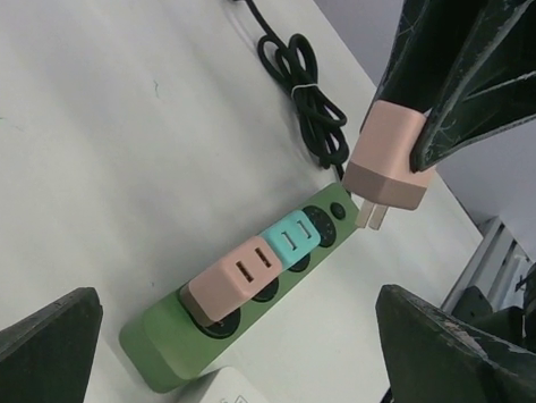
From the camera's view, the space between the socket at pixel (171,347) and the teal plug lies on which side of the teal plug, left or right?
left
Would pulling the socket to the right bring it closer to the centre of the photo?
yes
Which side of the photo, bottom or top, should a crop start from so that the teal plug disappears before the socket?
top
